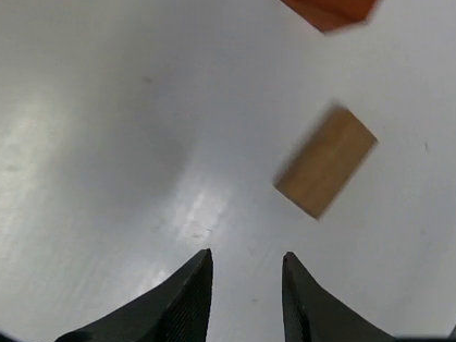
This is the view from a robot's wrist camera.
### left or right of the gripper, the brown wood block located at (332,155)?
right

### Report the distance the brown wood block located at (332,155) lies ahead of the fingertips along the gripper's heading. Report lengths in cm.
About 9.4 cm along the axis.

